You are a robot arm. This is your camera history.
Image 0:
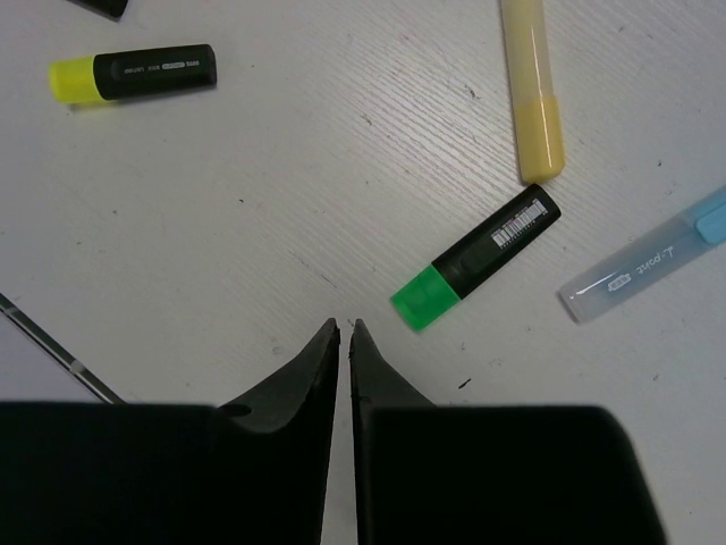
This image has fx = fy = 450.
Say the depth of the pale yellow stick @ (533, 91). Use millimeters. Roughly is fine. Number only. 234
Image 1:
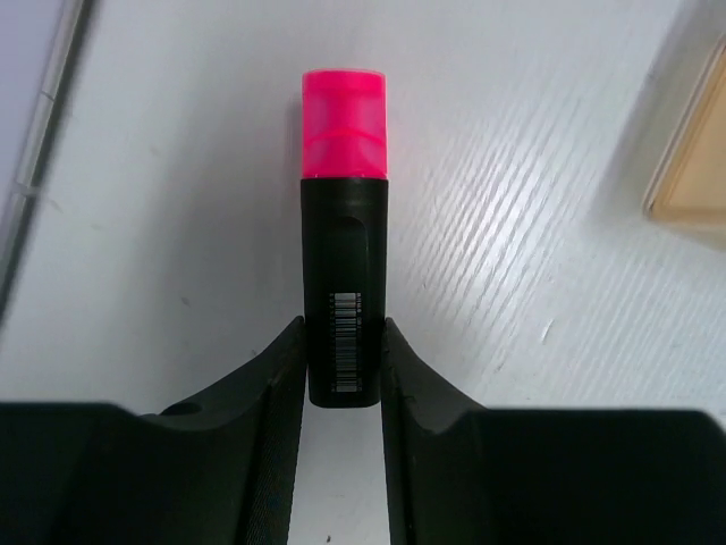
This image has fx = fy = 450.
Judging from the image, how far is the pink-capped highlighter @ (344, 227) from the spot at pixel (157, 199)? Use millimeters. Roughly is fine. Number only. 91
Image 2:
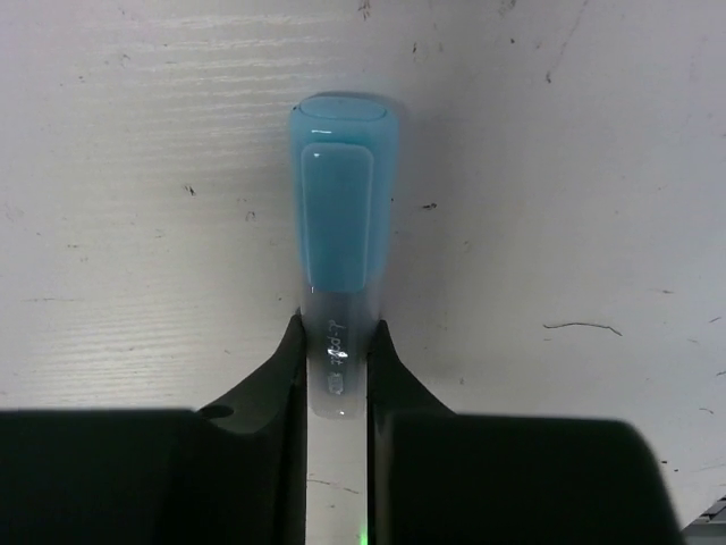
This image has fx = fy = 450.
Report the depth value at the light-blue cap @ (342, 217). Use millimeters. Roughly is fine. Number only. 104
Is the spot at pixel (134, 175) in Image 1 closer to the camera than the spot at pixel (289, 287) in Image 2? No.
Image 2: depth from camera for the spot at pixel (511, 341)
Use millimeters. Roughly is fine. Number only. 156
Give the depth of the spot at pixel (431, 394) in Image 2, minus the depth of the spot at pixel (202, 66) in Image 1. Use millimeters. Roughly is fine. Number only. -85
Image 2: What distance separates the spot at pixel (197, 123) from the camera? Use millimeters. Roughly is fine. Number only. 101
